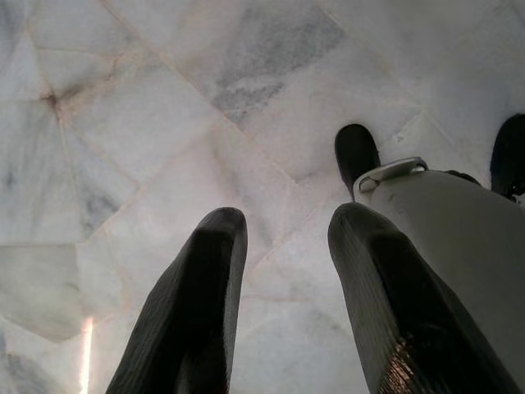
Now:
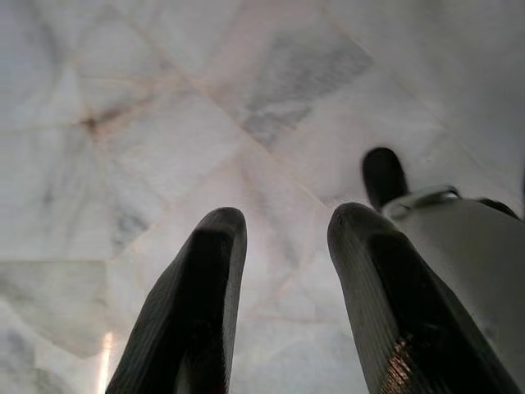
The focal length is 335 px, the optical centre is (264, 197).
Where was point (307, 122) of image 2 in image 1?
[279, 98]
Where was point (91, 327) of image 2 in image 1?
[63, 311]
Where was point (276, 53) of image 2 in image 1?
[246, 25]
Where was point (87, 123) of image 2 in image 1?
[48, 99]
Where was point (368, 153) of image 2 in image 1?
[341, 129]
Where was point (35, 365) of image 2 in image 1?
[6, 351]
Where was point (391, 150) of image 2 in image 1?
[364, 127]
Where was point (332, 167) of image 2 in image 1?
[305, 144]
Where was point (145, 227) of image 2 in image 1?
[115, 209]
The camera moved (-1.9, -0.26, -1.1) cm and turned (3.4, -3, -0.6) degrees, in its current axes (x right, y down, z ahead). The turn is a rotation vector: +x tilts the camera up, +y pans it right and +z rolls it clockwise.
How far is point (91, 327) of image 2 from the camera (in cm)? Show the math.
Match in image 1: (63, 311)
Lens distortion: small
Without the rotation = (63, 311) rotated by (-3.4, 3, 0.6) degrees = (81, 328)
Parallax in x = 81 − 91 = -10 px
Pixels from centre = 81 − 264 = -183 px
Depth = (focal length × move right − pixels from centre × move ahead) / parallax = (335 × (-1.9) − (-183) × (-1.1)) / (-10) = (-636.5 − 201.3) / (-10) = -837.8 / (-10) = 83.8 cm
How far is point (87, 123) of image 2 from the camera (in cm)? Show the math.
Match in image 1: (48, 99)
Lens distortion: small
Without the rotation = (48, 99) rotated by (-3.4, 3, 0.6) degrees = (76, 121)
Parallax in x = 76 − 87 = -11 px
Pixels from centre = 76 − 264 = -188 px
Depth = (focal length × move right − pixels from centre × move ahead) / parallax = (335 × (-1.9) − (-188) × (-1.1)) / (-11) = (-636.5 − 206.8) / (-11) = -843.3 / (-11) = 76.7 cm
